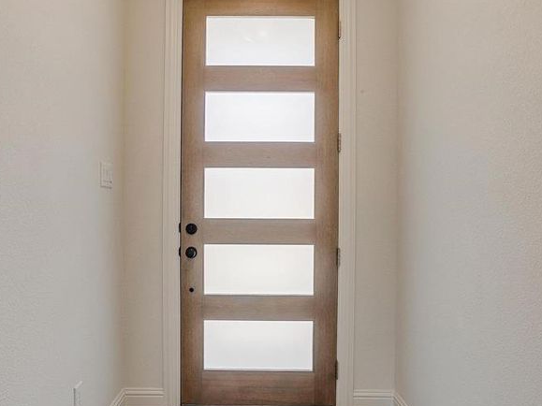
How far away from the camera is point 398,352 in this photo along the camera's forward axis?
2.45 meters

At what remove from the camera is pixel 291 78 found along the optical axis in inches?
99.5

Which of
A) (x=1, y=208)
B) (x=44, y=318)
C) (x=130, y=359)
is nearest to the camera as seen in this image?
(x=1, y=208)

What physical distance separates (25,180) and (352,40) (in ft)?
6.14

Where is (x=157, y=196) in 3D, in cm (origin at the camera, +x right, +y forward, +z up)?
(-64, 248, 3)

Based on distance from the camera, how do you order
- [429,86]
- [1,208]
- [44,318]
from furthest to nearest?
[429,86], [44,318], [1,208]

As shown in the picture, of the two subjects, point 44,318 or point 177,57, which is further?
point 177,57

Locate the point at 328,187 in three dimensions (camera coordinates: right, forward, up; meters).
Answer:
(0.33, 2.52, 0.09)

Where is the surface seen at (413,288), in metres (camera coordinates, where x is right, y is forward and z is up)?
(0.72, 2.24, -0.43)

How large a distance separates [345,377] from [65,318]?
155 centimetres

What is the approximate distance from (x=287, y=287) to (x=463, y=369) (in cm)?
108

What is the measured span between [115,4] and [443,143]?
5.89 feet

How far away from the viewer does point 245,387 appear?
8.23 feet

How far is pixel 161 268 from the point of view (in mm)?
2481

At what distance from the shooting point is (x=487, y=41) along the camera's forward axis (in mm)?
1542

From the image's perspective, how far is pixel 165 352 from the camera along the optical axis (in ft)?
8.09

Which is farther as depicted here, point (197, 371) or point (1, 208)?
point (197, 371)

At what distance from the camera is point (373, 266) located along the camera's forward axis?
250 cm

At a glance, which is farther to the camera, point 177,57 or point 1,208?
point 177,57

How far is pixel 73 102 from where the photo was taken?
5.77 ft

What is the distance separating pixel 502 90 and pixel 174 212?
171cm

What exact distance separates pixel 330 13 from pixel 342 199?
42.3 inches

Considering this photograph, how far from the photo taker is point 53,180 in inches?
61.9
